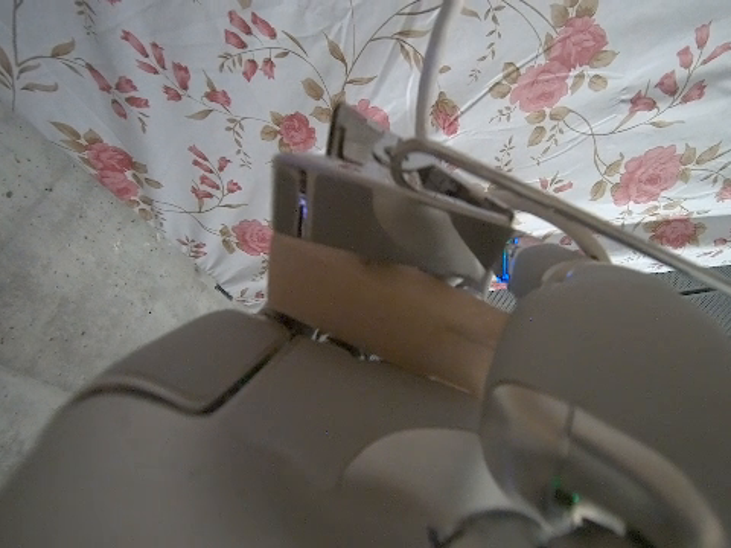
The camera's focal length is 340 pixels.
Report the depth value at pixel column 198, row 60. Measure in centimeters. Approximately 37 cm
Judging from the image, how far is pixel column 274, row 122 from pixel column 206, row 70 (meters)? Approximately 0.08 m
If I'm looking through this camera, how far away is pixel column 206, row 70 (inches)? Approximately 15 in
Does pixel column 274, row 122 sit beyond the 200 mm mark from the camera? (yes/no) Yes
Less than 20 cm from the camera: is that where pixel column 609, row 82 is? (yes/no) No
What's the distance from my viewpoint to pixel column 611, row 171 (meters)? Approximately 0.41 m
